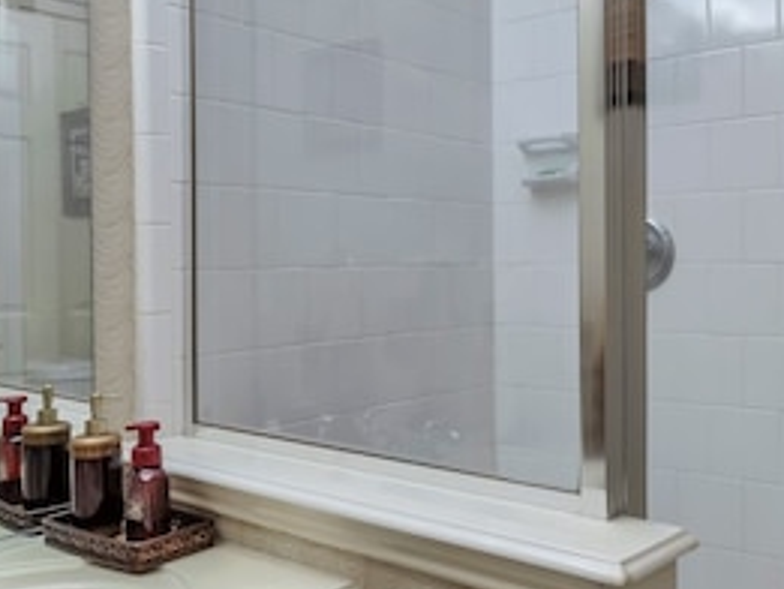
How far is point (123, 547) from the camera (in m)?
1.19
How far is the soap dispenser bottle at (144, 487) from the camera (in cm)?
122.3
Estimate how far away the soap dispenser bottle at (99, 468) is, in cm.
124.5
